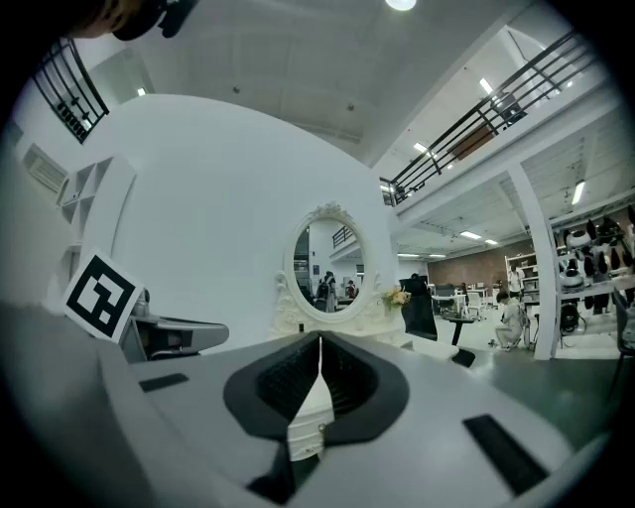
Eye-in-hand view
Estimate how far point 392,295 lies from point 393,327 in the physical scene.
approx. 0.203m
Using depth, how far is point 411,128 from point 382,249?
approx. 4.452m
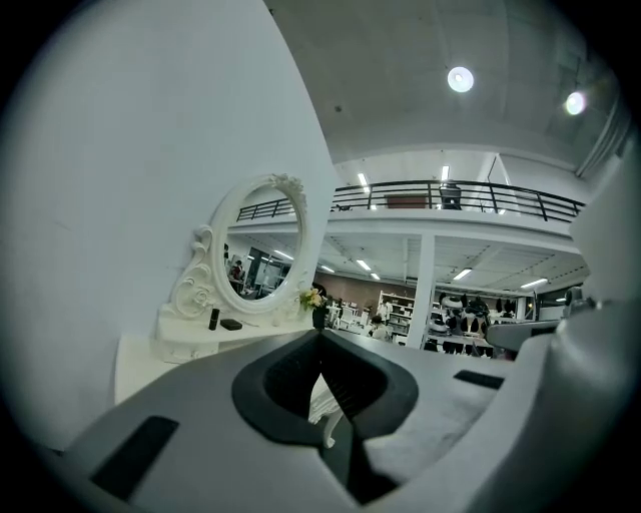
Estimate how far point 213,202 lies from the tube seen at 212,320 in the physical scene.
approx. 0.399m
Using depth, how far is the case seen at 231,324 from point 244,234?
approx. 0.365m
